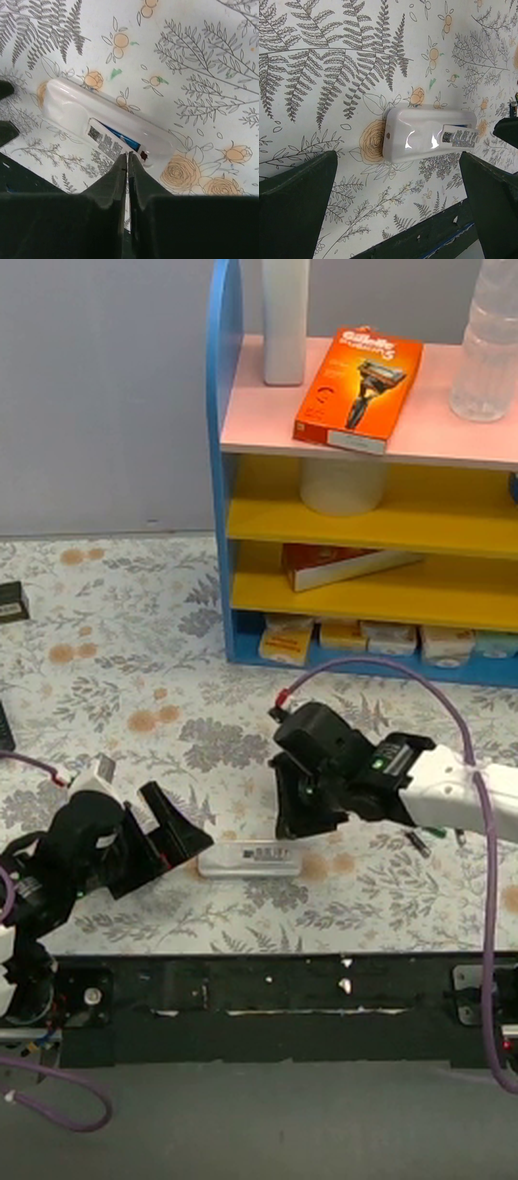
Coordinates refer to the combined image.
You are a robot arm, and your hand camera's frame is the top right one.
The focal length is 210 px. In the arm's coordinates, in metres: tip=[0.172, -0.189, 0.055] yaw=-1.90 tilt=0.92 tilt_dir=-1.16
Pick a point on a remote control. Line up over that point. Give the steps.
Remote control: at (421, 135)
Where the gripper would land: (366, 143)
Error right in the image ≈ 0.041 m
Error up in the image ≈ 0.003 m
Image right, in the arm's axes = (cos(yaw), sin(yaw)) = (cos(-1.90), sin(-1.90)) = (-0.323, -0.946)
Image up, in the arm's axes = (-sin(yaw), cos(yaw)) = (0.946, -0.323)
Move = error right * image right + error up * image up = 0.041 * (-0.323, -0.946) + 0.003 * (0.946, -0.323) = (-0.010, -0.040) m
New position = tip + move = (0.172, -0.189) + (-0.010, -0.040) = (0.162, -0.229) m
Distance to move = sqrt((-0.010)^2 + (-0.040)^2) = 0.041 m
Lined up before moving (within 0.02 m)? 0.041 >= 0.02, so no
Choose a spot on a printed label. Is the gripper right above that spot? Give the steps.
Printed label: at (459, 138)
Where the gripper would land: (366, 143)
Error right in the image ≈ 0.093 m
Error up in the image ≈ -0.010 m (measured parallel to the ground, though from here the point appears above the landing spot)
Image right, in the arm's axes = (cos(yaw), sin(yaw)) = (cos(-1.90), sin(-1.90)) = (-0.323, -0.946)
Image up, in the arm's axes = (-sin(yaw), cos(yaw)) = (0.946, -0.323)
Move = error right * image right + error up * image up = 0.093 * (-0.323, -0.946) + (-0.010) * (0.946, -0.323) = (-0.039, -0.085) m
New position = tip + move = (0.172, -0.189) + (-0.039, -0.085) = (0.133, -0.274) m
Distance to move = sqrt((-0.039)^2 + (-0.085)^2) = 0.094 m
Lined up (within 0.02 m)? 0.094 >= 0.02, so no
